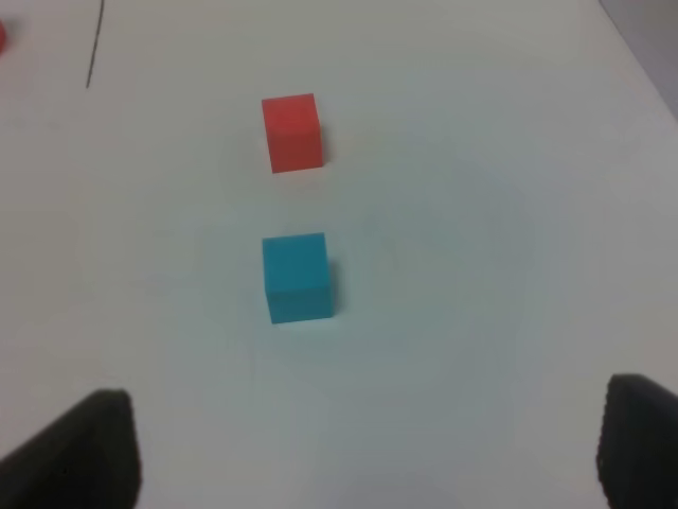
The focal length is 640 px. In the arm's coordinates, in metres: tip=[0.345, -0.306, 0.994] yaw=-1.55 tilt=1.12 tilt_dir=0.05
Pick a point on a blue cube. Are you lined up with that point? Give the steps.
Blue cube: at (298, 277)
Going straight down, the gripper lands: below the picture
Gap right in the picture ≈ -0.032 m
Gap up in the picture ≈ 0.195 m
Picture right, in the arm's axes = (cos(yaw), sin(yaw)) = (cos(-1.55), sin(-1.55)) = (0.021, -1.000)
Picture up, in the arm's axes = (-sin(yaw), cos(yaw)) = (1.000, 0.021)
Move = gap right × picture right + gap up × picture up = -0.032 × (0.021, -1.000) + 0.195 × (1.000, 0.021) = (0.194, 0.036) m
Target = tip + move = (0.345, -0.306) + (0.194, 0.036) = (0.539, -0.270) m
Distance to move = √(0.194² + 0.036²) = 0.197 m
Lined up (within 0.02 m)? 0.197 ≥ 0.02, so no
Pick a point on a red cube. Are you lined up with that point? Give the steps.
Red cube: at (291, 133)
Going straight down, the gripper lands: below the picture
Gap right in the picture ≈ -0.039 m
Gap up in the picture ≈ 0.331 m
Picture right, in the arm's axes = (cos(yaw), sin(yaw)) = (cos(-1.55), sin(-1.55)) = (0.021, -1.000)
Picture up, in the arm's axes = (-sin(yaw), cos(yaw)) = (1.000, 0.021)
Move = gap right × picture right + gap up × picture up = -0.039 × (0.021, -1.000) + 0.331 × (1.000, 0.021) = (0.330, 0.046) m
Target = tip + move = (0.345, -0.306) + (0.330, 0.046) = (0.675, -0.260) m
Distance to move = √(0.330² + 0.046²) = 0.333 m
Lined up (within 0.02 m)? 0.333 ≥ 0.02, so no
